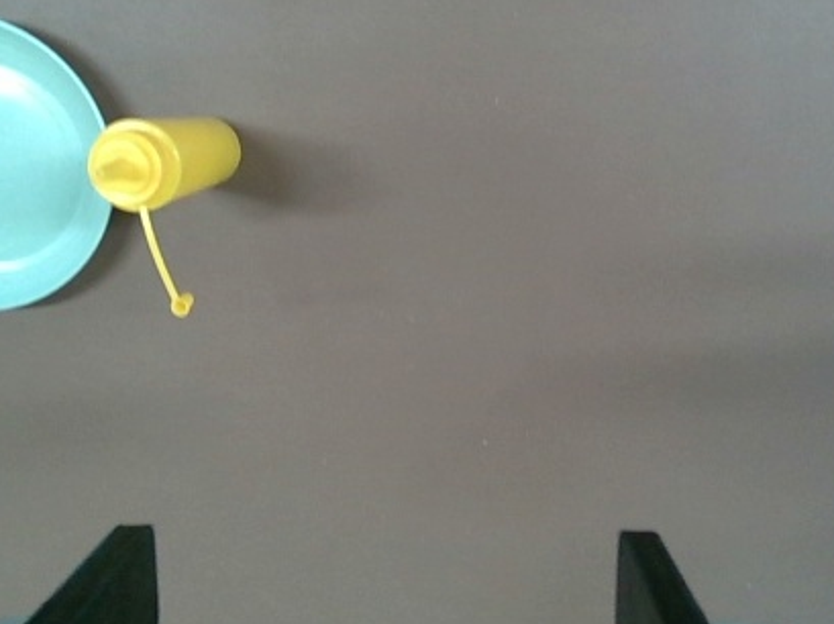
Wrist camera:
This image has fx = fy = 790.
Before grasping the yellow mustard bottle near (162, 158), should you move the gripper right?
No

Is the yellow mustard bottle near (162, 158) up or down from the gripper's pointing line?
Up

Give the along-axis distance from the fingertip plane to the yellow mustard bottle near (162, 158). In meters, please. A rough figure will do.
~0.25 m

